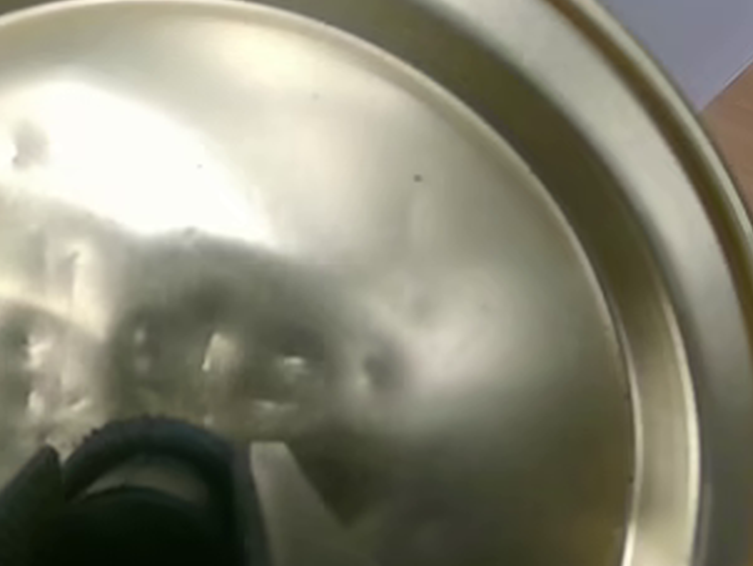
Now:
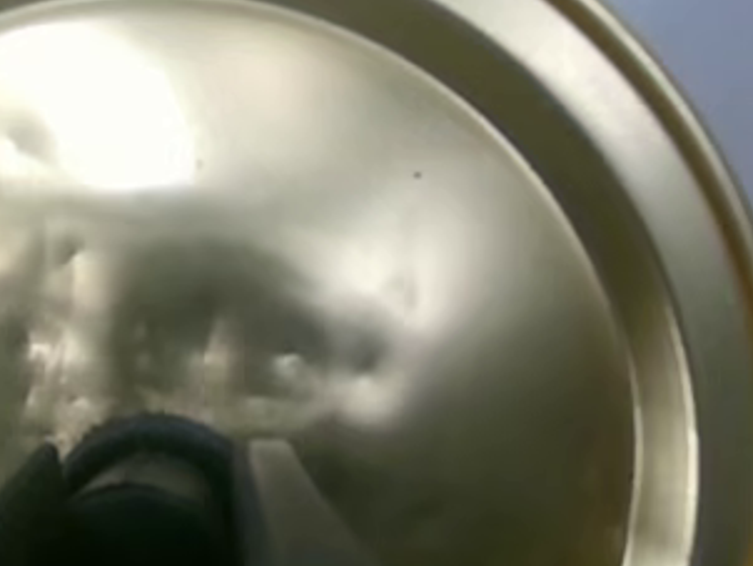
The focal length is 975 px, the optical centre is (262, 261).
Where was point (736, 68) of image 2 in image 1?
out of view
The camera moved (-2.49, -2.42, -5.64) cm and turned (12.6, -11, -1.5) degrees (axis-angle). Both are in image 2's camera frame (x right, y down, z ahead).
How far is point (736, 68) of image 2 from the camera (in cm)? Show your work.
In image 1: out of view, so can't triangulate
Depth by eye: about 46.1 cm
